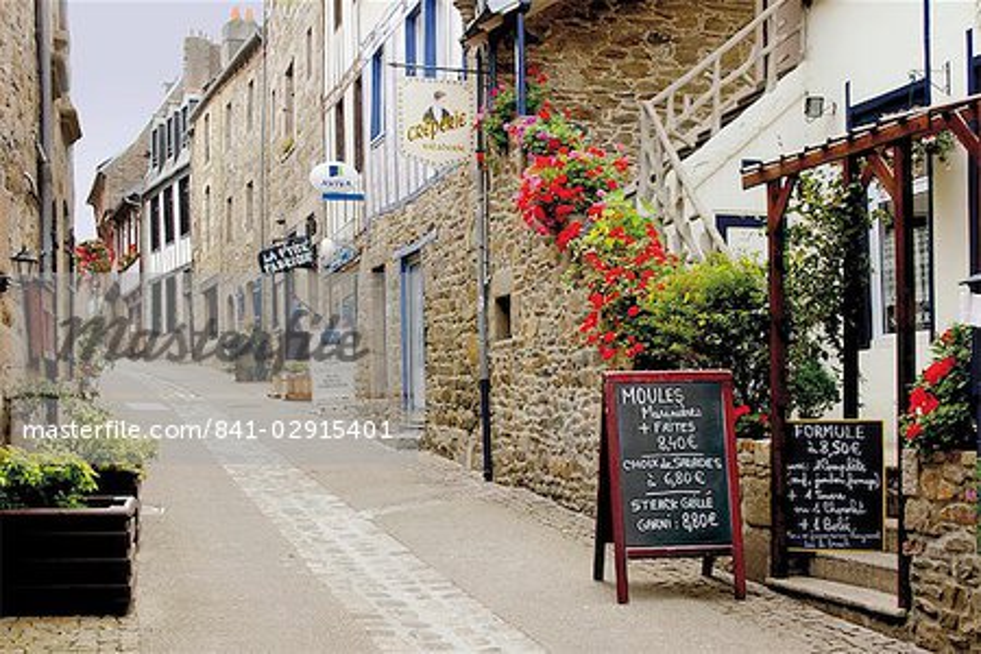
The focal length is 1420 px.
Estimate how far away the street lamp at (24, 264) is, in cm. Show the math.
Opposite edges: (24, 246), (24, 278)
Actual size ~ 25.2 cm
Apparent size = 278 - 246 = 32 px
Distance = focal length * actual size / apparent size = 1420 * 25.2 / 32 = 1118.2 cm
